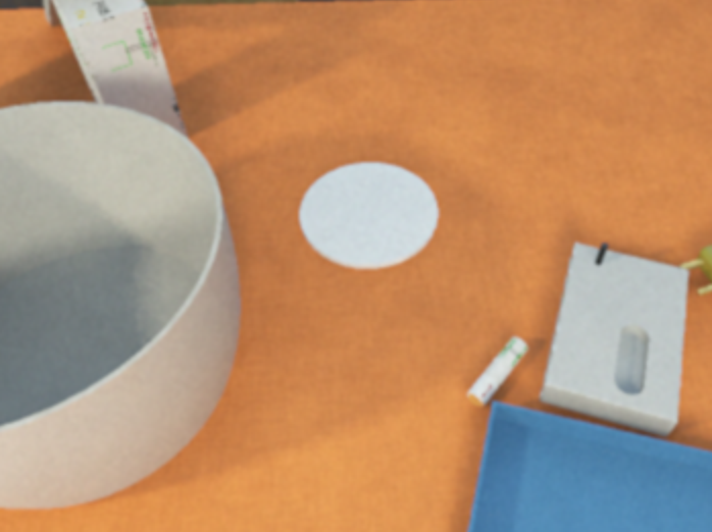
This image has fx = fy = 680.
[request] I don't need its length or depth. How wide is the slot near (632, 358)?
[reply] around 16 mm
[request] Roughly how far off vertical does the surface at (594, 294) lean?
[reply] around 90 deg
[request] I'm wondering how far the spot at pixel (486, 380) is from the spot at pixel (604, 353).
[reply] around 65 mm
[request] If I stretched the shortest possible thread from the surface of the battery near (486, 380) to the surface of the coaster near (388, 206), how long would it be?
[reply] around 84 mm
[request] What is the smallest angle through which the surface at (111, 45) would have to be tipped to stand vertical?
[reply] around 0 deg
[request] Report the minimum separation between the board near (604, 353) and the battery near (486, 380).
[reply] around 13 mm
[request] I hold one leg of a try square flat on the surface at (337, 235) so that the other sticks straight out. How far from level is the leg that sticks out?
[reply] around 90 deg
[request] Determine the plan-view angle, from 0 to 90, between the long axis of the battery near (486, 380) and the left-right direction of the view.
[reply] around 49 deg
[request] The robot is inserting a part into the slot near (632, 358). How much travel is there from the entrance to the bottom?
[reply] around 8 mm
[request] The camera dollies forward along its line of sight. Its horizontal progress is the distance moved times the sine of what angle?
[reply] around 38 deg
